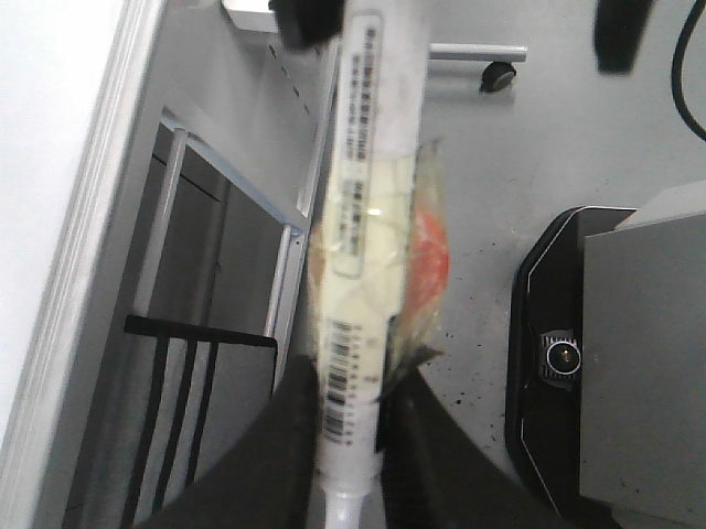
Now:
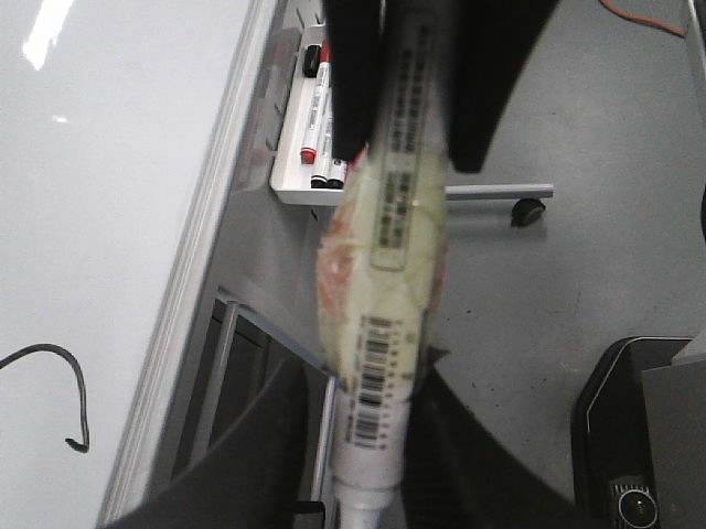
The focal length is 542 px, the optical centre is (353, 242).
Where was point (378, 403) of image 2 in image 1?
moved
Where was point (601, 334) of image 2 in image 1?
[553, 203]
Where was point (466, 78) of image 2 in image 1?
moved
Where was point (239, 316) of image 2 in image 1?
[189, 148]
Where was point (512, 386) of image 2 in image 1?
[462, 249]
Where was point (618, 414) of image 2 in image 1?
[557, 276]
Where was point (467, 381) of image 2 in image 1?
hidden
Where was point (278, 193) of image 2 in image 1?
[231, 13]
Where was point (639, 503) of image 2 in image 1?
[565, 352]
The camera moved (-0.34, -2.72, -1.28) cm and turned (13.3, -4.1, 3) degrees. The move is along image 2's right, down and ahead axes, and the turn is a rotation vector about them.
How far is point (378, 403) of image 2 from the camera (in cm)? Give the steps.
In image 1: it moved, so can't triangulate
Depth: about 9.3 cm
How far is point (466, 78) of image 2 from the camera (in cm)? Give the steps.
In image 1: it moved, so can't triangulate
Depth: about 8.8 cm
